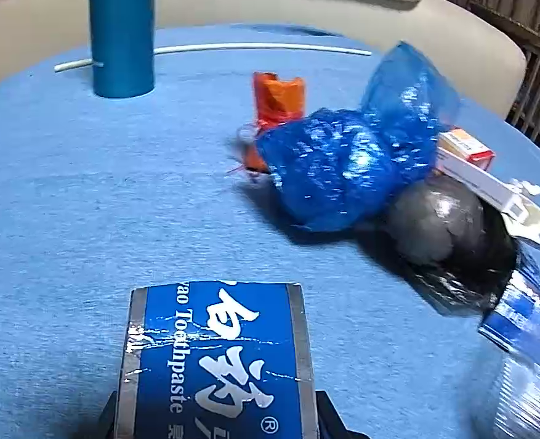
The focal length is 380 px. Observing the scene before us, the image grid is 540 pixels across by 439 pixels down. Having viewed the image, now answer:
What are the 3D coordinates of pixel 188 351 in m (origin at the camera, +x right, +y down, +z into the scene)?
(-0.022, 0.036, 0.099)

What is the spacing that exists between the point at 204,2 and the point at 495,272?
2.293 ft

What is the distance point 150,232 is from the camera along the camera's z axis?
198 mm

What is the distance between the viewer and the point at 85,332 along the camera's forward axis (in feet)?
0.473

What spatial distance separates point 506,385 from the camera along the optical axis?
0.161 meters

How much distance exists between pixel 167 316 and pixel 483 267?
175 mm

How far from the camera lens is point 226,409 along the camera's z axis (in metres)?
0.089

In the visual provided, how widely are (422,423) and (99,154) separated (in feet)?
0.854

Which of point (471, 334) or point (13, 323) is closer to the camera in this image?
point (13, 323)

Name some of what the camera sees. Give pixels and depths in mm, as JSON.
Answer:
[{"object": "blue box", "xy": [217, 429], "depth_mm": 84}]

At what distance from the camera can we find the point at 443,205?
0.600 feet

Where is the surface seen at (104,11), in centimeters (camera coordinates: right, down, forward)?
(-13.9, -20.2, 29.1)

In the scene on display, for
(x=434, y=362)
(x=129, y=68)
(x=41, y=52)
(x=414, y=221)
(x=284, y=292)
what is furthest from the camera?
(x=41, y=52)

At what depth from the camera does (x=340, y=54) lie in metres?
0.629

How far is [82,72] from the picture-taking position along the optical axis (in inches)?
15.70

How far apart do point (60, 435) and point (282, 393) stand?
89 mm

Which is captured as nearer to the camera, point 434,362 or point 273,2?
point 434,362

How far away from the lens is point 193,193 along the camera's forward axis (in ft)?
0.756
